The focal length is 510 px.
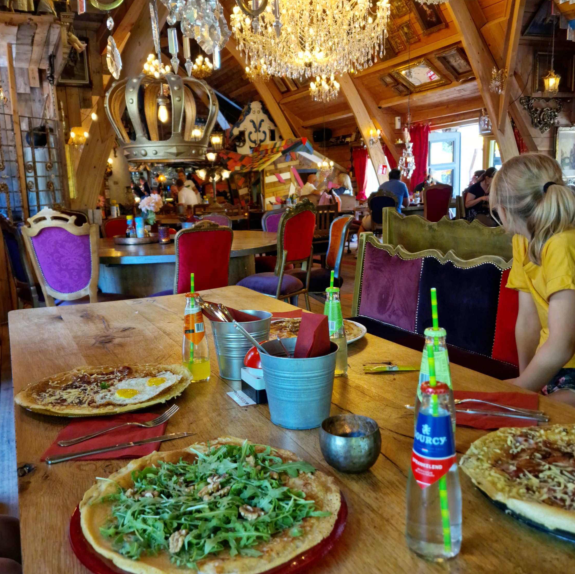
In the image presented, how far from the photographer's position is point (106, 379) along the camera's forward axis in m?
1.23

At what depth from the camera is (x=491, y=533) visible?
0.67 meters

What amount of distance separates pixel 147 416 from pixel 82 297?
284 cm

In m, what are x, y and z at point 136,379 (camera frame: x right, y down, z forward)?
(-0.36, 0.22, 1.21)

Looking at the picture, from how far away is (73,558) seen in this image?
2.07 ft

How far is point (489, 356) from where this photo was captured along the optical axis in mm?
2104

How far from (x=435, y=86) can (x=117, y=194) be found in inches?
384

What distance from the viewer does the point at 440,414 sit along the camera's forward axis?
60 cm

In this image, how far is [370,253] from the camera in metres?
2.76

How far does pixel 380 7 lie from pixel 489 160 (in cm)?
547

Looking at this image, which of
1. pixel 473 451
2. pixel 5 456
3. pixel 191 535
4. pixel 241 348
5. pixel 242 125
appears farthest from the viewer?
pixel 242 125

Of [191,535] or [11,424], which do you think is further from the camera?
[11,424]

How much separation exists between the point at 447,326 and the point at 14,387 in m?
1.72

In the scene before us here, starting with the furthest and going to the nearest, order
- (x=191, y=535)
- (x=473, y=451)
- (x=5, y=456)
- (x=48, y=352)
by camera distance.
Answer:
(x=5, y=456)
(x=48, y=352)
(x=473, y=451)
(x=191, y=535)

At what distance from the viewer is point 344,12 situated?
6.21m

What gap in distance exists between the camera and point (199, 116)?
15817 millimetres

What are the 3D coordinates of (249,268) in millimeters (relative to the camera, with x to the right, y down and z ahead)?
(-327, -164, 4370)

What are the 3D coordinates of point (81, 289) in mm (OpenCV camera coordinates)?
(-1407, 17, 3446)

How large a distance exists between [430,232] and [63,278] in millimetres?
2385

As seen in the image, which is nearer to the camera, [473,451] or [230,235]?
[473,451]

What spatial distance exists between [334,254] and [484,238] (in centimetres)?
204

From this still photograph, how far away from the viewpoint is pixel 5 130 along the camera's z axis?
5.97 meters

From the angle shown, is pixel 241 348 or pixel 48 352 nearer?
pixel 241 348
